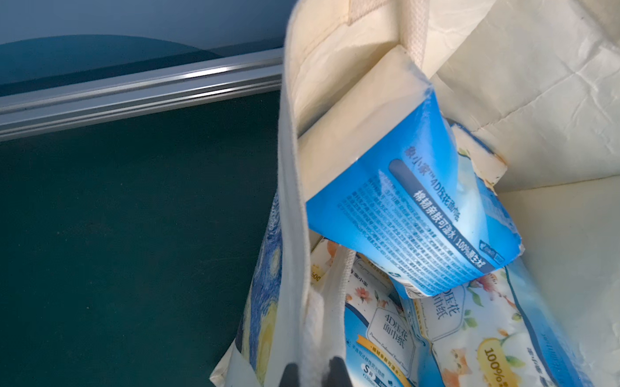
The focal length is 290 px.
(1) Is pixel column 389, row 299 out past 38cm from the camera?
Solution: no
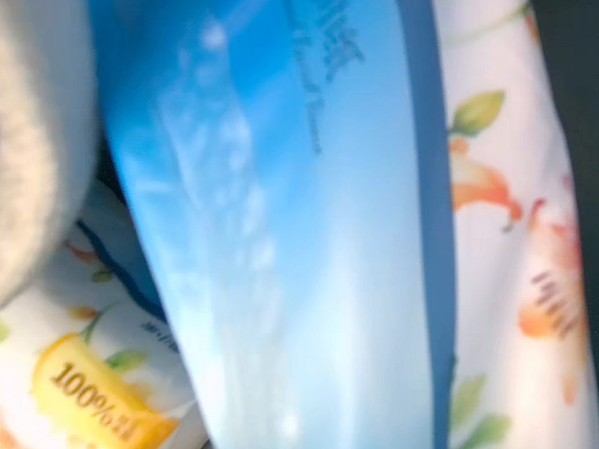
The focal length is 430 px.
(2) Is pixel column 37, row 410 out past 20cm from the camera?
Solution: no
